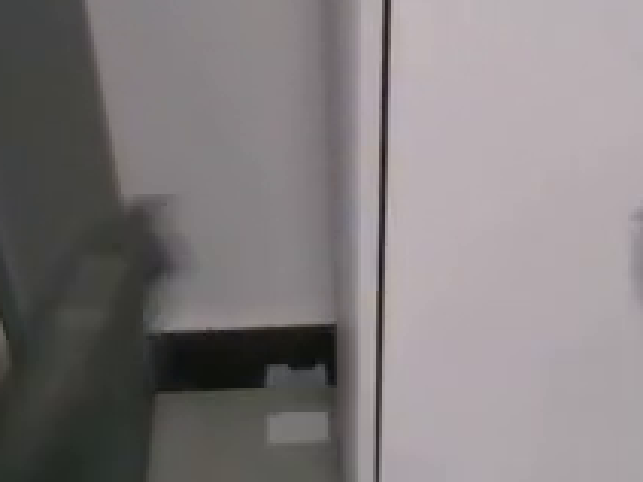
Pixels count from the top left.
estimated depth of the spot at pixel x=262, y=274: 65.1 cm.
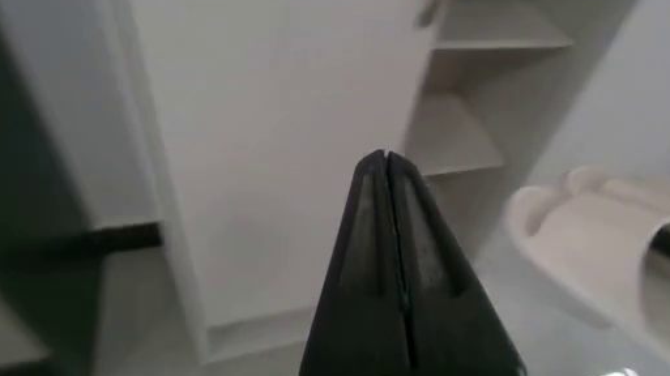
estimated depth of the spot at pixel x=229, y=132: 50.5 cm.
